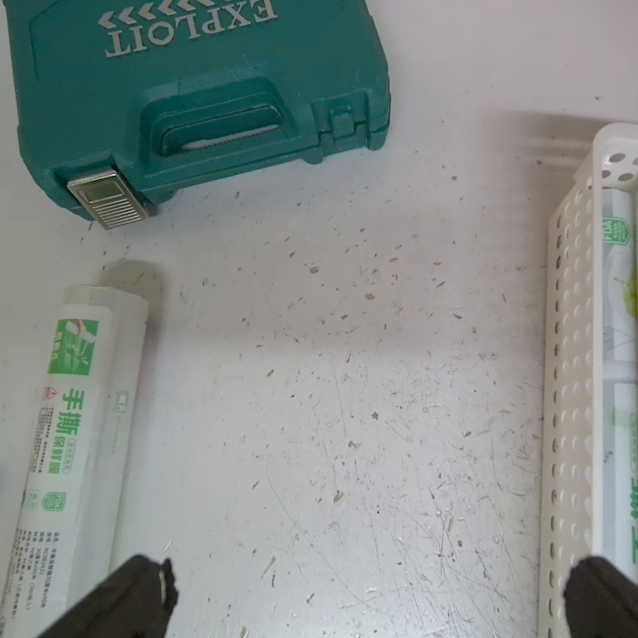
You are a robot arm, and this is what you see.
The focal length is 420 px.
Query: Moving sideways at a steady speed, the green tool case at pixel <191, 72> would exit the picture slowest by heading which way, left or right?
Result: Right
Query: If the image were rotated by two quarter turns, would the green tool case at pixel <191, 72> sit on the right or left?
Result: Right
